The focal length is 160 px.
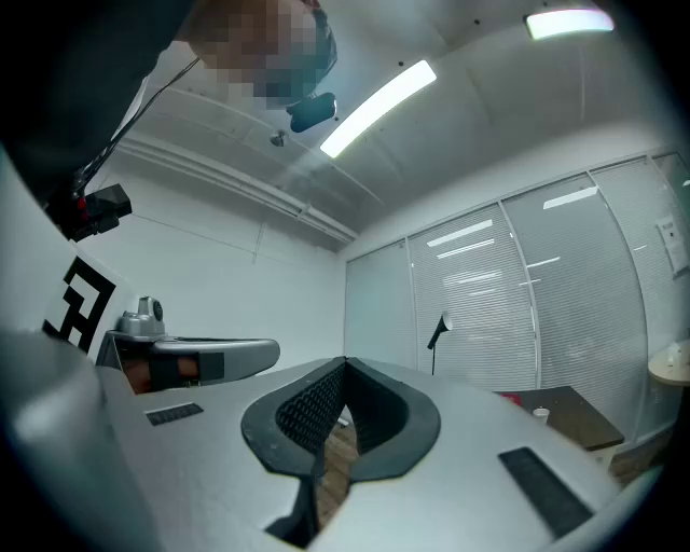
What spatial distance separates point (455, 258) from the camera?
4.564ft

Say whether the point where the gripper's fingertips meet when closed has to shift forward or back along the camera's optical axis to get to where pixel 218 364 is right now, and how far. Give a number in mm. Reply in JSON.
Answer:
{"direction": "back", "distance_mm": 21}

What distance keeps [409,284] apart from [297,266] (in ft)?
4.818

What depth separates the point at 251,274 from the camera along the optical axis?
1.798 m

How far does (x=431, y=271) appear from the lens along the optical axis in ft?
5.079

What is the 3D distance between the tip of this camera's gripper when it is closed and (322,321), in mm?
2165

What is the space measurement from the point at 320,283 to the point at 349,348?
1.010 metres

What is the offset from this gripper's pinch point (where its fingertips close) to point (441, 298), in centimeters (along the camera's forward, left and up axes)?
(130.6, -91.8, -13.7)

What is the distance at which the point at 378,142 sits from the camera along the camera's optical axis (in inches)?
71.40

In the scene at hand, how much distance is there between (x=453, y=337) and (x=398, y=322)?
0.588 metres

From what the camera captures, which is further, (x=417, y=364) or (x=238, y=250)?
(x=238, y=250)

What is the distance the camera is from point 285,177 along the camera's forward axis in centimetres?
217.0

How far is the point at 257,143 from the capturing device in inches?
62.95

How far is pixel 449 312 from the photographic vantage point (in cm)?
132.6

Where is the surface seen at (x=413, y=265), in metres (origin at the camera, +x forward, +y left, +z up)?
(1.721, -0.751, 0.136)

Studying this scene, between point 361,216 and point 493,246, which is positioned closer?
point 493,246

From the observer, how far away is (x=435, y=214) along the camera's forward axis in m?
1.630

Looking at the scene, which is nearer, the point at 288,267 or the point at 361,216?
the point at 288,267

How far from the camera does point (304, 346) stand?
6.305ft

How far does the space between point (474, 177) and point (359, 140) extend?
149.4cm

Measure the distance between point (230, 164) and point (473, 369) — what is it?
3.513 meters

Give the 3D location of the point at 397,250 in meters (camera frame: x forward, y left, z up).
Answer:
(1.923, -0.633, 0.334)

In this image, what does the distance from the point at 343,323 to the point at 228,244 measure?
1.845 m

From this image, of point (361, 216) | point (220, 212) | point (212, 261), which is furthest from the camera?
point (361, 216)

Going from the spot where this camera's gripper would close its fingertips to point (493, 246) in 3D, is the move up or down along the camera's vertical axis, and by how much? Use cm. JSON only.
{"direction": "up", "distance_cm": 33.4}

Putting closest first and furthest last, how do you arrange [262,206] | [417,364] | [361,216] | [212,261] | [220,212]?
1. [417,364]
2. [212,261]
3. [220,212]
4. [262,206]
5. [361,216]

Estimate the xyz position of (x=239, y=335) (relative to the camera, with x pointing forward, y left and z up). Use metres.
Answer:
(1.536, 1.142, -0.626)
